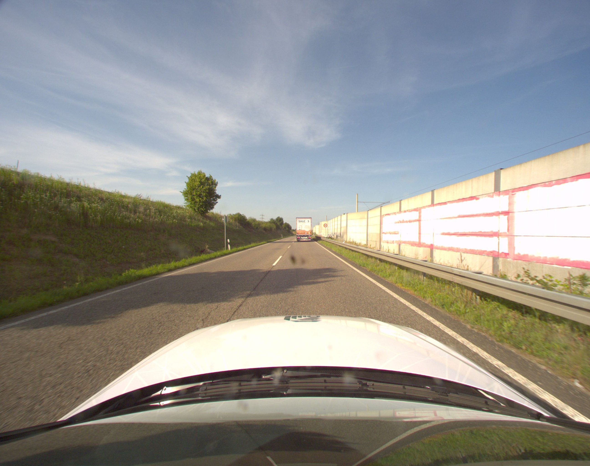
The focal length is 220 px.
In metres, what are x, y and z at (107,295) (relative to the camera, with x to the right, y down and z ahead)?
(-4.80, 1.56, 5.53)

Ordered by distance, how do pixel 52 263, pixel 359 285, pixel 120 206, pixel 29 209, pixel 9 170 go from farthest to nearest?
pixel 120 206, pixel 9 170, pixel 29 209, pixel 52 263, pixel 359 285

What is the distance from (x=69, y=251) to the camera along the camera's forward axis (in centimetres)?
875

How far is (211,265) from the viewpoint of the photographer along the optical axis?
34.1 ft

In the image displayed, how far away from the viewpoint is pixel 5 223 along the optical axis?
819 centimetres

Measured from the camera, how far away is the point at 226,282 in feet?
22.6

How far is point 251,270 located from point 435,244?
12689 mm

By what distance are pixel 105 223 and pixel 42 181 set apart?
4.27m

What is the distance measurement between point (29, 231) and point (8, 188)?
143 inches

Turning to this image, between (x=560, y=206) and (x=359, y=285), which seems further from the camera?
(x=560, y=206)

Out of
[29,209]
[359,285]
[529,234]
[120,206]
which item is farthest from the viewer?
[120,206]

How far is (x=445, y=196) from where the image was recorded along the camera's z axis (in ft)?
45.9

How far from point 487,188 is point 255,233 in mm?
42127

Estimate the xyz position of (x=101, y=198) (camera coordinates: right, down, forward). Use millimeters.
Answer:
(-13927, -2339, 15526)

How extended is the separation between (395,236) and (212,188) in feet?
75.9

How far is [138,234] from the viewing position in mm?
13897

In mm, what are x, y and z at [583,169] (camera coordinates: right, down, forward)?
(9253, -1998, 7172)

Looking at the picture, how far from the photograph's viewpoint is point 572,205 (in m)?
7.48

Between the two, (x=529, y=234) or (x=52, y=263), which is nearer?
(x=52, y=263)

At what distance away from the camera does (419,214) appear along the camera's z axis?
56.0ft

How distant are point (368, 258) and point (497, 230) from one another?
5.92m

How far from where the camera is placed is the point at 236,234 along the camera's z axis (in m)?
34.6

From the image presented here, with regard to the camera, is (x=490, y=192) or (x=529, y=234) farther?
(x=490, y=192)
